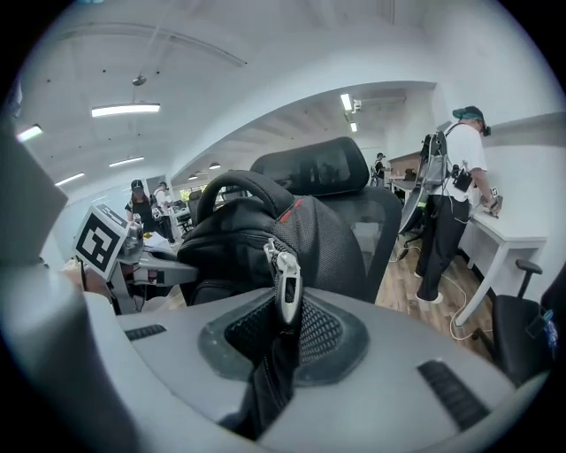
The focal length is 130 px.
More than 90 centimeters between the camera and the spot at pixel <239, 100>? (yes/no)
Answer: Yes.
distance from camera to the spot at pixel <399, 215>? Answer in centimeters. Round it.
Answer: 29 centimeters.
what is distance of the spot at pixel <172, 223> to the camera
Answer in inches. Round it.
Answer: Its depth is about 114 inches.
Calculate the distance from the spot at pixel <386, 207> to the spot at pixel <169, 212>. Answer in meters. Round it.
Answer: Roughly 4.28 meters in a straight line.
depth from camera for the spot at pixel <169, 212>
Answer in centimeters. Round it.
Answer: Looks like 290 centimeters.
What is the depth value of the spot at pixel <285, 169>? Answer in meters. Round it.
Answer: 0.41 meters from the camera.
